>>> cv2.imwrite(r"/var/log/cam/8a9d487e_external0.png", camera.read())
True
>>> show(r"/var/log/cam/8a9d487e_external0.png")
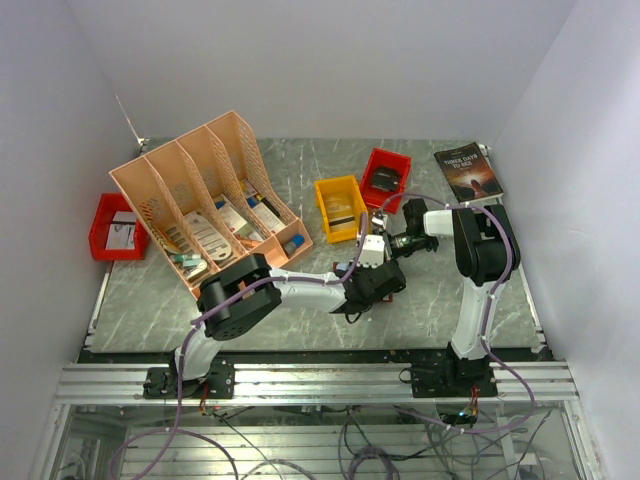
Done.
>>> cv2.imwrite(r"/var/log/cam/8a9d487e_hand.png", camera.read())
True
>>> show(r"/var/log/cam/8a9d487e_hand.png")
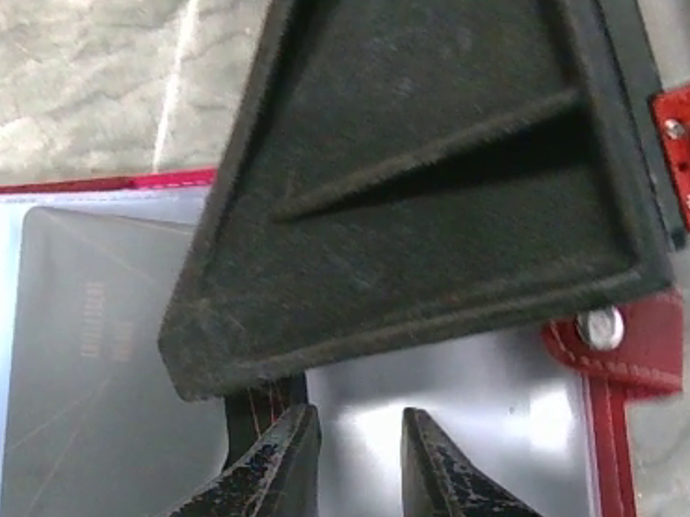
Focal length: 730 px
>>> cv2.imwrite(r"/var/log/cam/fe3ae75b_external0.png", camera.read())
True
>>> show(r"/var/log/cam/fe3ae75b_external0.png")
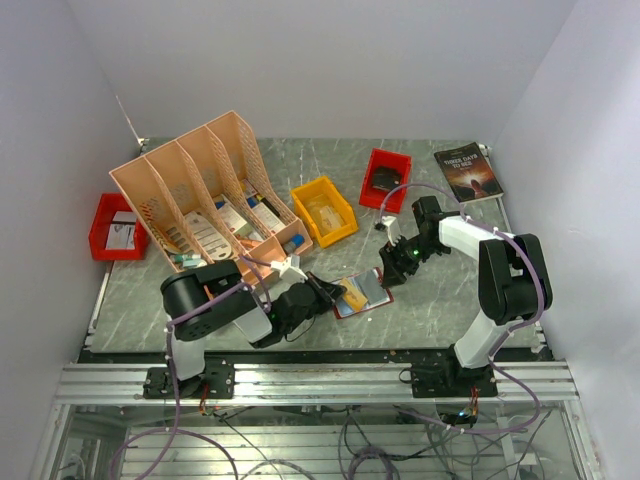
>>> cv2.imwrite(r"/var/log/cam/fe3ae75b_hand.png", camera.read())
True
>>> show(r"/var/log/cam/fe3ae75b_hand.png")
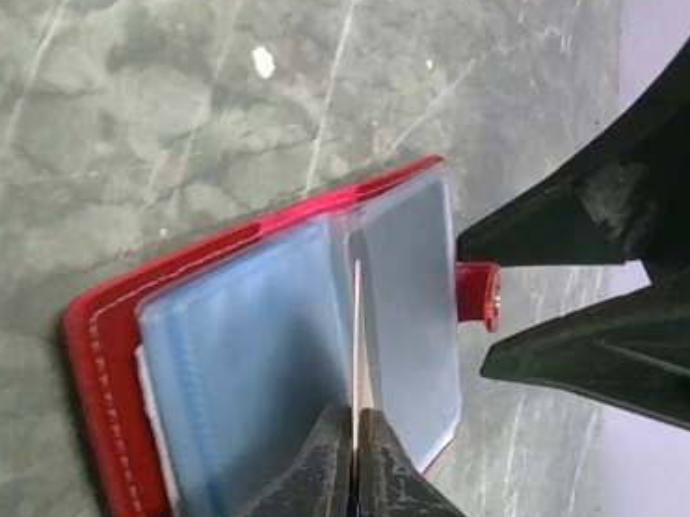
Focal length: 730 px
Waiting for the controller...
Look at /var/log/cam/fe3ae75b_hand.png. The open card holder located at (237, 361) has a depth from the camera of 14.2 centimeters.
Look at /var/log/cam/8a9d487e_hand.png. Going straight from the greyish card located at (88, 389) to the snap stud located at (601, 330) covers 10.6 centimeters.
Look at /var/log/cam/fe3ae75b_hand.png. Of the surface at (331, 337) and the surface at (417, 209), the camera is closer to the surface at (331, 337).
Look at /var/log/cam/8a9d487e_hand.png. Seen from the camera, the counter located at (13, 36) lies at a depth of 15.8 centimeters.
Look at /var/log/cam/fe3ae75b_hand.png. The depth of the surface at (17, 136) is 11.5 centimeters.
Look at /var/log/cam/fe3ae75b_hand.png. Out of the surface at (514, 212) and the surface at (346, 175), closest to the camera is the surface at (346, 175).
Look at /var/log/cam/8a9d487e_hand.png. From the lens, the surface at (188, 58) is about 16.2 centimeters away.
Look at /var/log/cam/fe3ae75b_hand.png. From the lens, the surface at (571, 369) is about 23.1 centimeters away.
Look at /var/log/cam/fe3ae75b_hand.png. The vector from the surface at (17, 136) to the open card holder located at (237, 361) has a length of 5.6 centimeters.
